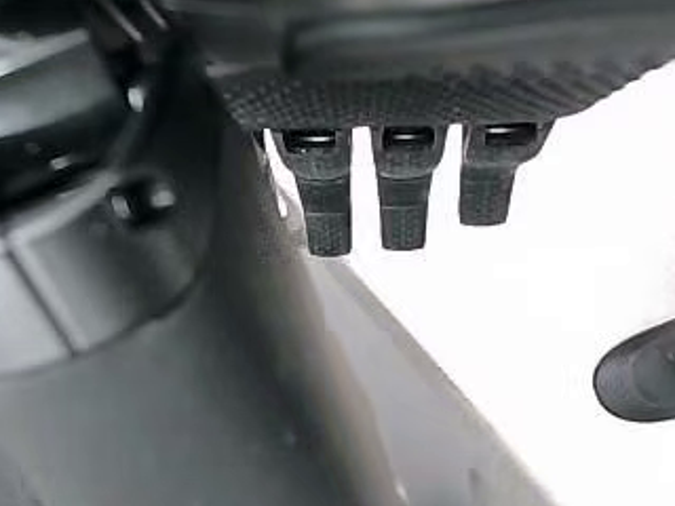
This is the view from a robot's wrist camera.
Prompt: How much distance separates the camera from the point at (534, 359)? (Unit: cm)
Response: 54.4 centimetres

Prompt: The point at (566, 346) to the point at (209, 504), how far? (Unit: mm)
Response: 518 millimetres

